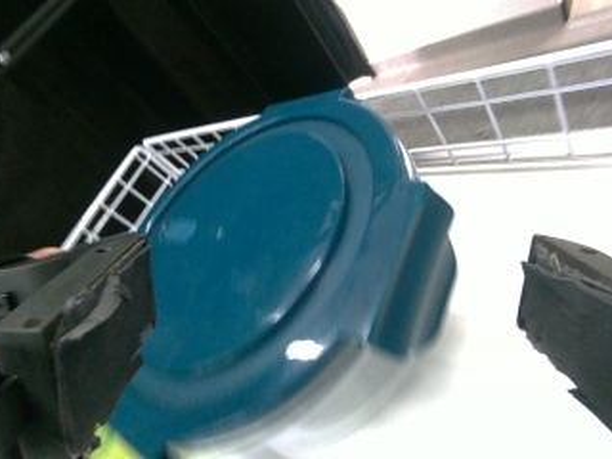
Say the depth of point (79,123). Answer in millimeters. 1116
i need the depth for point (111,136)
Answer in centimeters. 118.4
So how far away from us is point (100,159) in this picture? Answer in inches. 45.8
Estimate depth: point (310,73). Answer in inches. 56.4
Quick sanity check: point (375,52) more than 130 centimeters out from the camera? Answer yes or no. Yes.
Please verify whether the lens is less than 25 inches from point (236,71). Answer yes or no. No.
